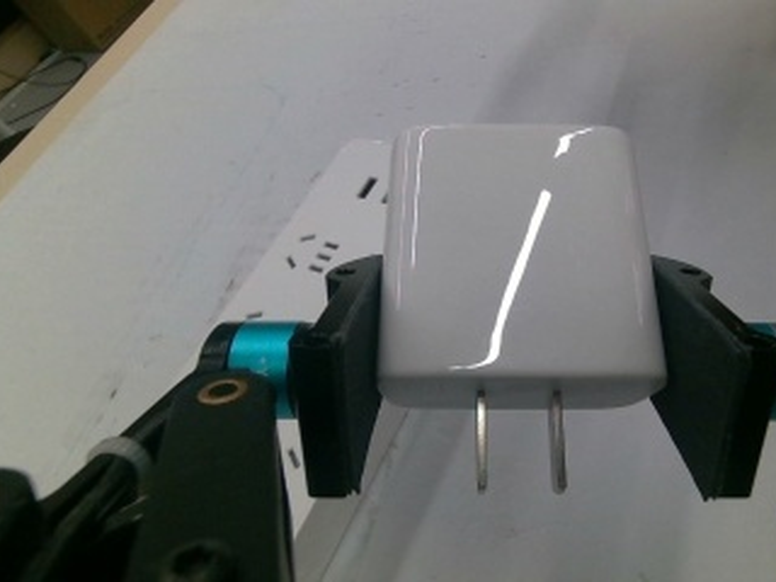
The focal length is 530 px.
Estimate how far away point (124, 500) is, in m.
0.063
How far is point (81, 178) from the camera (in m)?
0.371
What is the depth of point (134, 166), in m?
0.361
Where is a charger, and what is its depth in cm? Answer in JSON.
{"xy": [520, 309], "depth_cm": 9.4}
